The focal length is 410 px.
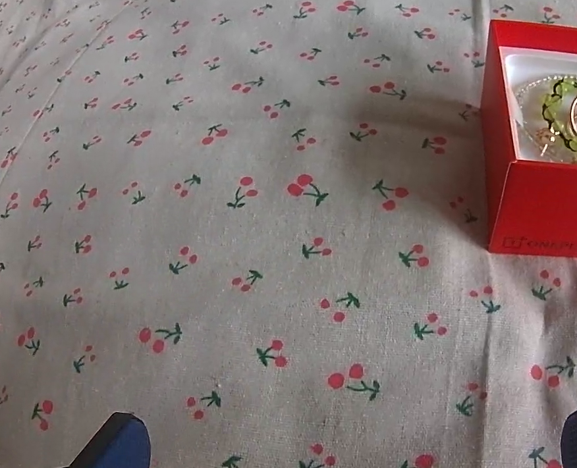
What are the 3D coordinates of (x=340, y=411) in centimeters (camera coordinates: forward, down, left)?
(16.8, 6.4, -1.8)

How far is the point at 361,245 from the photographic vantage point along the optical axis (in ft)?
0.65

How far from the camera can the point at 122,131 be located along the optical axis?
10.73 inches

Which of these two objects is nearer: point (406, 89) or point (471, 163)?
point (471, 163)

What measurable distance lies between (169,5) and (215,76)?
119mm

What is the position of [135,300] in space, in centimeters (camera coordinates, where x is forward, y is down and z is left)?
(20.9, 2.8, 6.9)

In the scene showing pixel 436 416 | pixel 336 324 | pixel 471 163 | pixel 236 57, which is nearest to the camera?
pixel 436 416

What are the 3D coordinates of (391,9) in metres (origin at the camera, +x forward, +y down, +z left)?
(0.286, -0.146, -0.062)

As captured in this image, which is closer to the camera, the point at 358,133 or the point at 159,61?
the point at 358,133

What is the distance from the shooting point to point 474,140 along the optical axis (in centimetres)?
22.6

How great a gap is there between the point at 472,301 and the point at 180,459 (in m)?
0.13

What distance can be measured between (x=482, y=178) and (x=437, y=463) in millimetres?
131

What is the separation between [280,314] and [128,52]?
0.809ft

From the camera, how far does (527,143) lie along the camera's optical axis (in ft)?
0.58

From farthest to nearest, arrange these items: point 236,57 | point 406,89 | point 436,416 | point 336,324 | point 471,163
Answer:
1. point 236,57
2. point 406,89
3. point 471,163
4. point 336,324
5. point 436,416

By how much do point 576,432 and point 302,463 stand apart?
0.330ft

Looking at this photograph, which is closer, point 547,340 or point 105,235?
point 547,340

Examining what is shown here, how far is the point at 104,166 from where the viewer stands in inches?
10.25

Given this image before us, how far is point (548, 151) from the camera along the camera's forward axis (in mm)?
171

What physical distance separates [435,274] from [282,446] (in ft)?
0.29

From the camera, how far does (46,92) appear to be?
33.3 cm

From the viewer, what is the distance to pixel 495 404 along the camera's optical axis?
0.16 m

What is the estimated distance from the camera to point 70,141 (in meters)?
0.28
